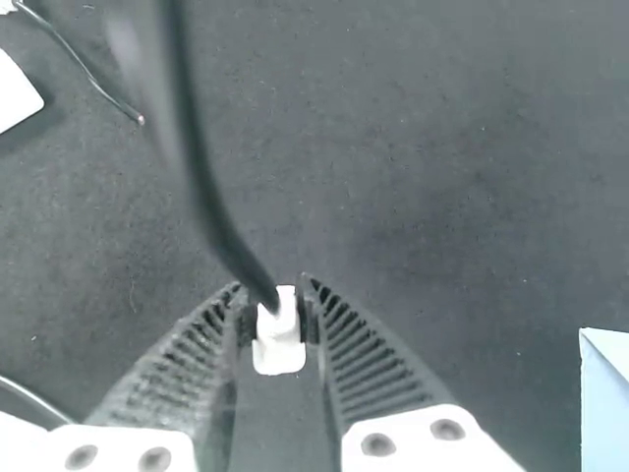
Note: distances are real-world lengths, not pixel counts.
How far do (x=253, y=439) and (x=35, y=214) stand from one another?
0.156m

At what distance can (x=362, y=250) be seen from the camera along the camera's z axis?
0.238 meters

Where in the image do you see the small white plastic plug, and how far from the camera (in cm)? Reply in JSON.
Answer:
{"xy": [279, 346], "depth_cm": 12.2}

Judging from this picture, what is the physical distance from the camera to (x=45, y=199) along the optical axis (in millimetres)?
229

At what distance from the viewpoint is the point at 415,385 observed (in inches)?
3.46

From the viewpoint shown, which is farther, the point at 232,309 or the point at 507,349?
the point at 507,349

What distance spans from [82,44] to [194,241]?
127 millimetres

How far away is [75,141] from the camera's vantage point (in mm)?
236

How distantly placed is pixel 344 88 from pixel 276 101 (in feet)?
0.131

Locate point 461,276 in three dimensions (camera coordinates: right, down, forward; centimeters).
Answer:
(8.2, 2.5, 24.0)

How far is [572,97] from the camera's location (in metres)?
0.267

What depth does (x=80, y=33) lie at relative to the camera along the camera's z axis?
0.815 feet

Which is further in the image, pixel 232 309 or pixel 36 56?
pixel 36 56

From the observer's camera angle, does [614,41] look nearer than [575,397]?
No

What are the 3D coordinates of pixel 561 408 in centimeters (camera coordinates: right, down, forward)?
(13.0, 9.2, 23.1)

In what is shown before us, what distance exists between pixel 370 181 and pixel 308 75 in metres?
0.071

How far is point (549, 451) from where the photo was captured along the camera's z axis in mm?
226

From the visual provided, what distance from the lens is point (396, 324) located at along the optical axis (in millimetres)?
232
